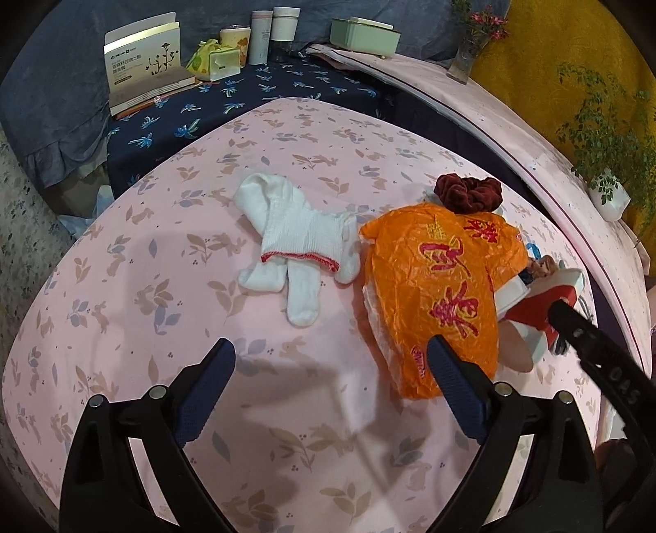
Q: distance from the orange bag located at x=439, y=295 to the white glove located at x=304, y=246?
[a] 3.8 in
[b] 2.5 in
A: [a]
Q: How far from the camera would you say the white glove located at x=304, y=246 is?
[a] 3.6 in
[b] 7.0 in
[c] 13.4 in
[d] 25.7 in
A: [b]
Q: Verify: the orange bag located at x=439, y=295 has smaller depth from the camera than the point at x=292, y=176.
[a] Yes
[b] No
A: [a]
Q: What's the z-distance of the point at x=181, y=138 from the camera?
[a] 23.8 in
[b] 12.3 in
A: [b]
Q: Let me know whether the point at x=524, y=369 is farther from the camera than 3 in.
[a] Yes
[b] No
A: [a]
